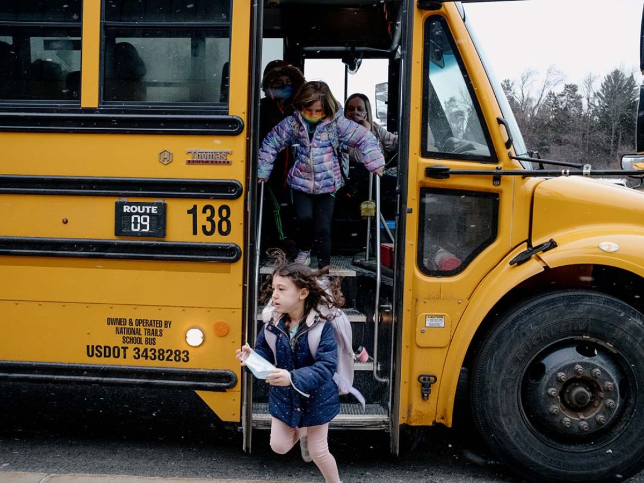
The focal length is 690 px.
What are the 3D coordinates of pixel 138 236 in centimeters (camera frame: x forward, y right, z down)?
(339, -90, -2)

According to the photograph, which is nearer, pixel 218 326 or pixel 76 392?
pixel 218 326

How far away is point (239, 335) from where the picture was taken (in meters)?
3.41

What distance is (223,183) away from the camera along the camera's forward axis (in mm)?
3344

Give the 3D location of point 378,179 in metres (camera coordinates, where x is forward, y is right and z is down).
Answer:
(3.93, 0.32, -0.35)

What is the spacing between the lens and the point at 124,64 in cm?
338

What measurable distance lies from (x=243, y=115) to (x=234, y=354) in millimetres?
1181

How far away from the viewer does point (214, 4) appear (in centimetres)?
332

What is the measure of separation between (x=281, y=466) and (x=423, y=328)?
1.07 meters

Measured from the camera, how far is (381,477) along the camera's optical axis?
11.6 feet

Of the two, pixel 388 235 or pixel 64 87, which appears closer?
pixel 64 87

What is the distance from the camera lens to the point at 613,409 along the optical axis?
337 cm

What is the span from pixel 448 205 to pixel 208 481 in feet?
5.71

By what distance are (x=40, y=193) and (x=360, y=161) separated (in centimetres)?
212

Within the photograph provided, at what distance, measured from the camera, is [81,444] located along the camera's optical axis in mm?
3858

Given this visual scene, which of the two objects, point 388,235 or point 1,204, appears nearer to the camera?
point 1,204

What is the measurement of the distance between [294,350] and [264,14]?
2754 mm

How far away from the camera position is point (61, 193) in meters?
3.39

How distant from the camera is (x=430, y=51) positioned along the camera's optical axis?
3.38 metres

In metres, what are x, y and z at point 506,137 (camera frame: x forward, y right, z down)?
(3.43, 0.91, -0.51)

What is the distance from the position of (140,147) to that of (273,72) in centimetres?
139
